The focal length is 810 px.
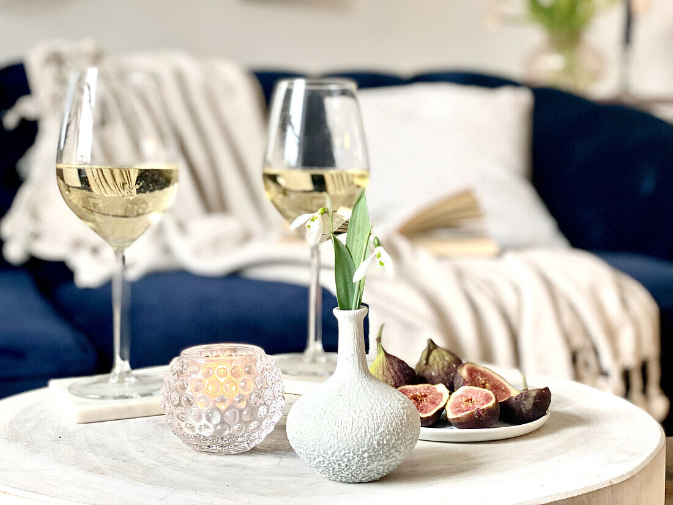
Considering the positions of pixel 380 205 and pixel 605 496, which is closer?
pixel 605 496

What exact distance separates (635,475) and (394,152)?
159 centimetres

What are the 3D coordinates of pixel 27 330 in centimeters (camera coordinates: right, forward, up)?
(-55, 144, -14)

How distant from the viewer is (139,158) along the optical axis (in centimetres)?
86

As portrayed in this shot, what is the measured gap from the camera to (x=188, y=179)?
199 cm

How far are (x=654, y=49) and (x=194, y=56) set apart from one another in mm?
2311

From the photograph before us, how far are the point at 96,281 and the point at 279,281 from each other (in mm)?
403

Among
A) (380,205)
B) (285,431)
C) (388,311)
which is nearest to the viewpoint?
(285,431)

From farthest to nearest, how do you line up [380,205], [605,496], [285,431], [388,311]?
[380,205], [388,311], [285,431], [605,496]

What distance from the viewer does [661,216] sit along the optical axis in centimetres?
201

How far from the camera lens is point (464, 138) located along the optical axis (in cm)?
211

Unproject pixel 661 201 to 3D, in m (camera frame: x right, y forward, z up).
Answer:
(0.81, 2.01, 0.13)

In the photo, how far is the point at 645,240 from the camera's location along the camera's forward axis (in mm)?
2039

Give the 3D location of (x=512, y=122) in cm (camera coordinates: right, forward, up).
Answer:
(47, 217, 35)

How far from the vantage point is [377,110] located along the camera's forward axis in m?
2.09

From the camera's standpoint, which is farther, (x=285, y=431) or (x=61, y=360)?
(x=61, y=360)

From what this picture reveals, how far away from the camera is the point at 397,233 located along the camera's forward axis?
5.95 feet

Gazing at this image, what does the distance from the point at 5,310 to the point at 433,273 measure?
0.81 m

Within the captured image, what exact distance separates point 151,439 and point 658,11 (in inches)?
151

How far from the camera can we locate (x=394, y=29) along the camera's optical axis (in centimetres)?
323

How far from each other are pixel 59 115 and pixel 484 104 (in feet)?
3.56

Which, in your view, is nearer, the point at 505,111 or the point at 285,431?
the point at 285,431

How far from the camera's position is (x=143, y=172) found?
2.27ft
